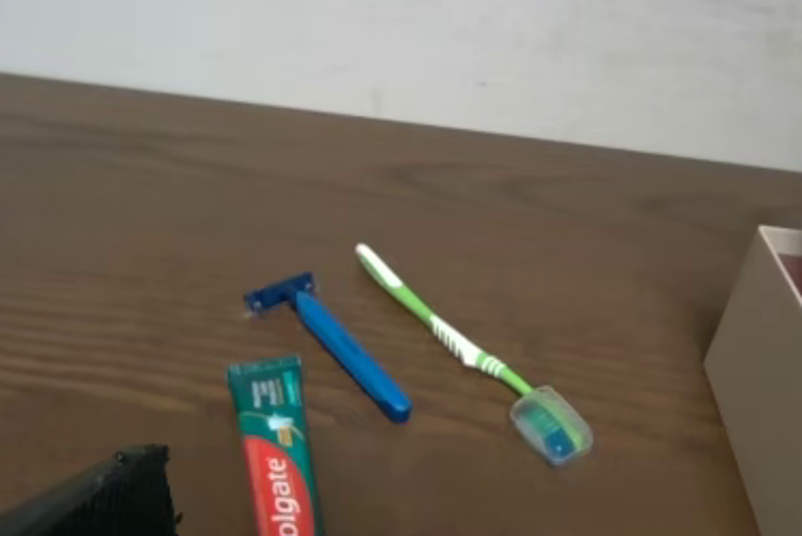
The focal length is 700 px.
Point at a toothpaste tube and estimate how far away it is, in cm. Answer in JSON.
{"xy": [263, 382], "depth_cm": 31.9}
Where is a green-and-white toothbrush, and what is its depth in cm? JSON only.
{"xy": [551, 422], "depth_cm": 31.8}
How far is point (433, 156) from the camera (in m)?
0.568
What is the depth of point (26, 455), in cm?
27.9
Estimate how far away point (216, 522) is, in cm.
26.7
